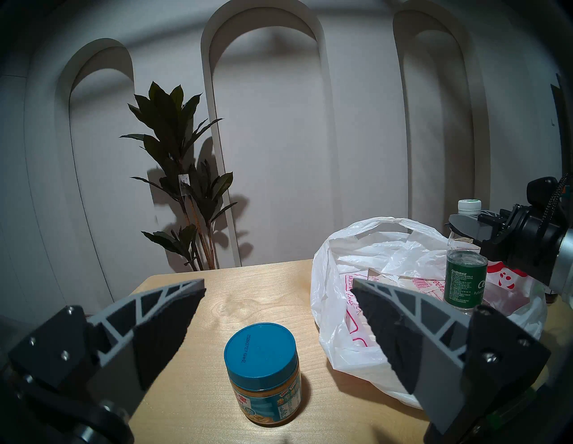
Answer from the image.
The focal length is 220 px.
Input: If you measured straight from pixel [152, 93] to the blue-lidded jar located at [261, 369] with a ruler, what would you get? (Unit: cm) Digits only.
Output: 126.1
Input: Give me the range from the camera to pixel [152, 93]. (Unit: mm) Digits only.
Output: 968
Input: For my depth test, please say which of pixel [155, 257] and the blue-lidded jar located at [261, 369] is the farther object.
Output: pixel [155, 257]
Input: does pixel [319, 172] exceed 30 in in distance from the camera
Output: Yes
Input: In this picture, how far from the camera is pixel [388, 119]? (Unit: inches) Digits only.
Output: 54.0
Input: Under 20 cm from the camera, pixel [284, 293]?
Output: No
